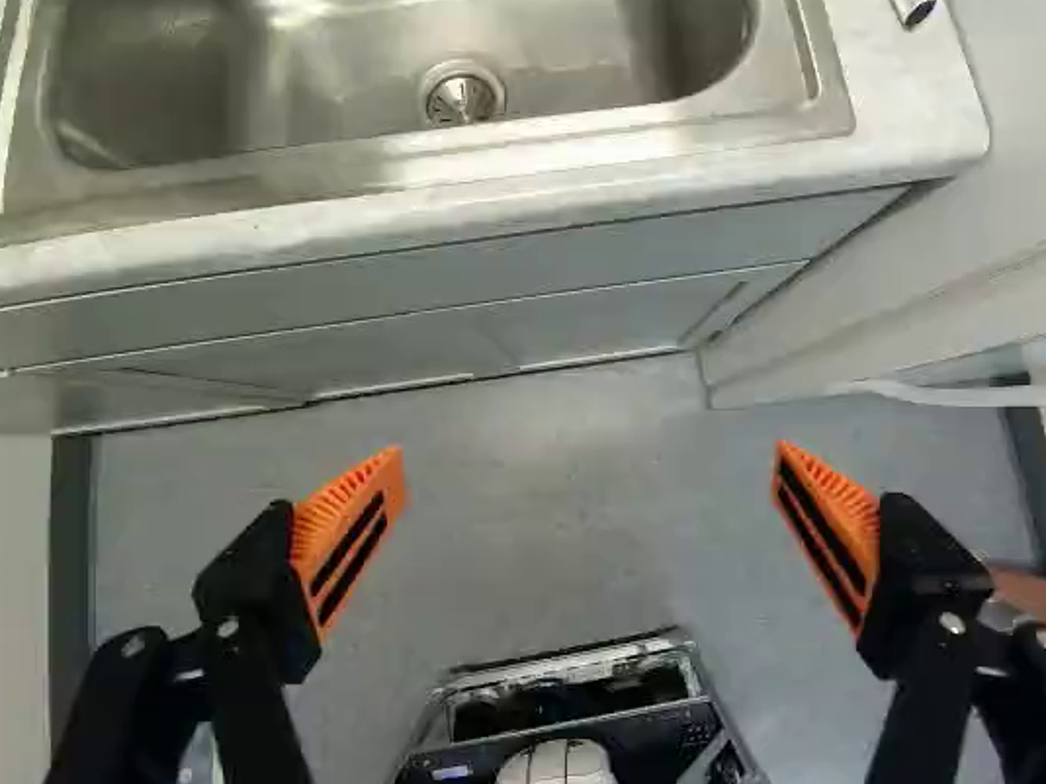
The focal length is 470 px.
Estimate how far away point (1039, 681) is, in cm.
9.1
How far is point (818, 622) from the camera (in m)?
1.08
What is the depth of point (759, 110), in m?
0.32
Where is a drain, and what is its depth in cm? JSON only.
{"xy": [464, 94], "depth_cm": 55.7}
